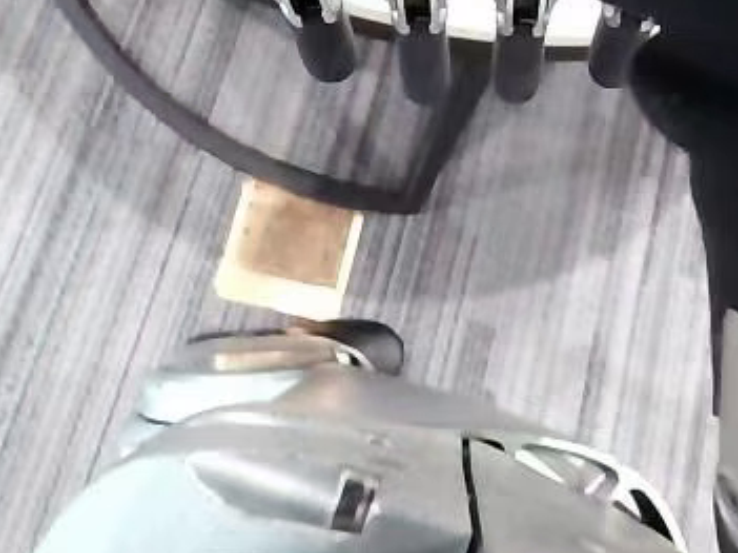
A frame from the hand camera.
Operator: Quick sanity check: the point at (314, 469) more than 8 cm out from the camera?
Robot: Yes
Operator: Work out how far the point at (421, 526) is from the camera's viewpoint.
Robot: 12.3 cm
Operator: Where along the depth axis is the point at (339, 247), counting from the camera?
Robot: 59.5 cm
Operator: I'd like to know how much farther the point at (547, 253) is than the point at (318, 1) from where the camera is.
Robot: 43.8 cm
Operator: How far is the point at (547, 253) located from the point at (314, 469)?
Robot: 51.1 cm
Operator: Depth estimate for the point at (89, 503), please.
Robot: 16.1 cm
Operator: Tell me the distance between the camera and the point at (24, 432).
Robot: 57.6 cm
